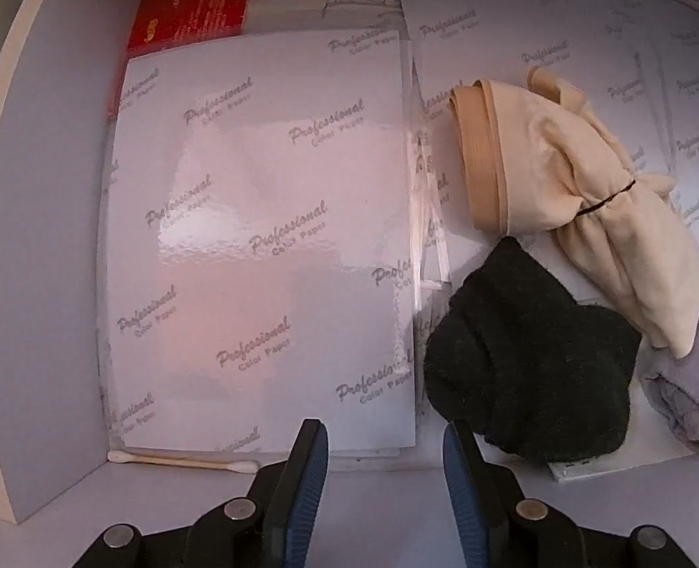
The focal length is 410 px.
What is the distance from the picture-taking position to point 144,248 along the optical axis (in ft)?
0.57

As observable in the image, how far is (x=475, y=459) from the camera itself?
0.09 meters

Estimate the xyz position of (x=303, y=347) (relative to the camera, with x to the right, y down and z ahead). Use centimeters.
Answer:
(-1.9, 2.6, 17.0)

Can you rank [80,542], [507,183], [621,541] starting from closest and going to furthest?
[621,541] → [80,542] → [507,183]

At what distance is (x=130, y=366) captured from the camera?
0.17 meters

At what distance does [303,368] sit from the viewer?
6.68 inches

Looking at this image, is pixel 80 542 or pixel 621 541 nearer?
pixel 621 541

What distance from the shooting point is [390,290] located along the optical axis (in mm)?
170

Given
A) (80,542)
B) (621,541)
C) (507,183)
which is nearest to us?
(621,541)

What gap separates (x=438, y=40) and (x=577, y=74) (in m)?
0.08

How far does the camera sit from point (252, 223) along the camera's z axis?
0.565 ft

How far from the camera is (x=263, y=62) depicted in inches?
6.94

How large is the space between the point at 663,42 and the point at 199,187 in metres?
0.29

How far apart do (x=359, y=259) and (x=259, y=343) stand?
0.179 ft

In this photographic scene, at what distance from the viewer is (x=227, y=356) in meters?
0.17

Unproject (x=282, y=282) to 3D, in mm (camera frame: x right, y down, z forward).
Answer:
(-28, -1, 171)

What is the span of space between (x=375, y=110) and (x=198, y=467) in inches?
7.09

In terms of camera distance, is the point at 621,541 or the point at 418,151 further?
the point at 418,151

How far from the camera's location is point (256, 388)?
17.0 cm

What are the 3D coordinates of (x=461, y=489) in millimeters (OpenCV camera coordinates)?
(26, 48, 86)

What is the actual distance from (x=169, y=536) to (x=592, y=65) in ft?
0.87

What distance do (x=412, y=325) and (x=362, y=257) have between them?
0.114ft
